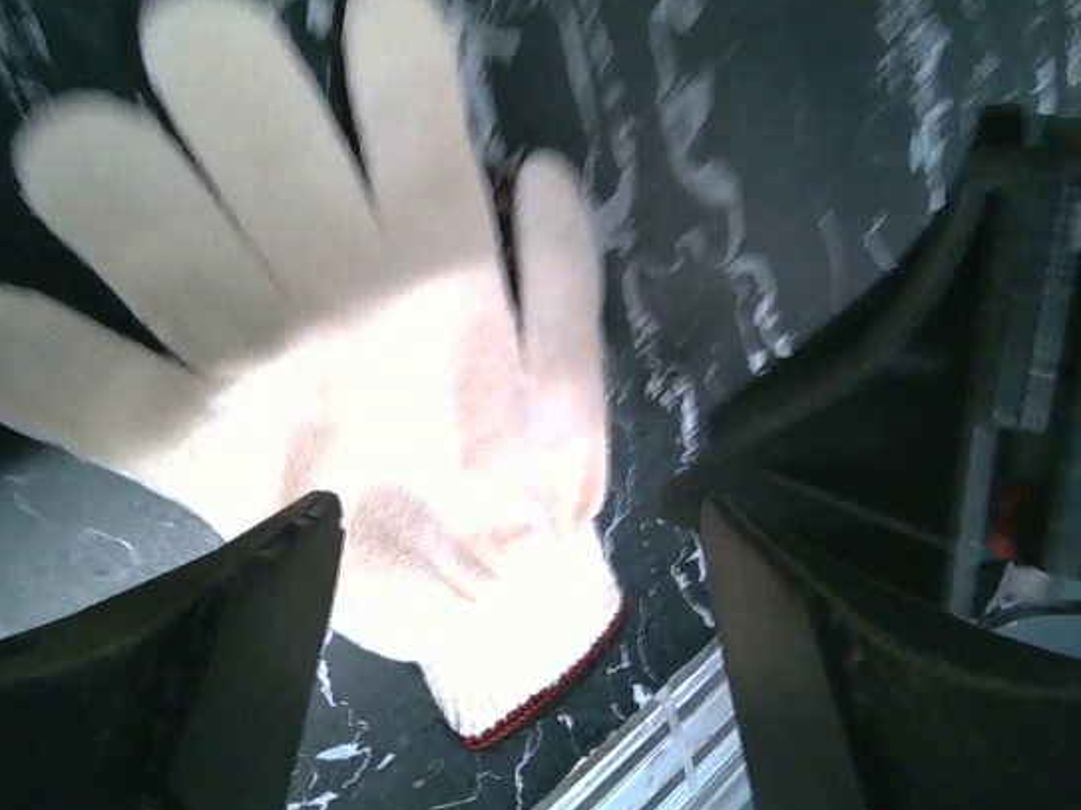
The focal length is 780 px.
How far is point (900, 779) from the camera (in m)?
0.071
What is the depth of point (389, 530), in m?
0.206
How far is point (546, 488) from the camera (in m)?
0.236
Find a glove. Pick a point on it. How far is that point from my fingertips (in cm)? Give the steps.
Where the fingertips would meet: pixel (520, 511), depth: about 14.9 cm
Glove: pixel (329, 311), depth: about 18.8 cm
Ahead = object depth - fingertip depth = 18.8 - 14.9 = 3.9 cm
Right of the fingertips: about -4.6 cm
Down from the fingertips: about -4.3 cm
Distance = sqrt(ahead^2 + right^2 + down^2) = sqrt(3.9^2 + (-4.6)^2 + (-4.3)^2) = 7.4 cm
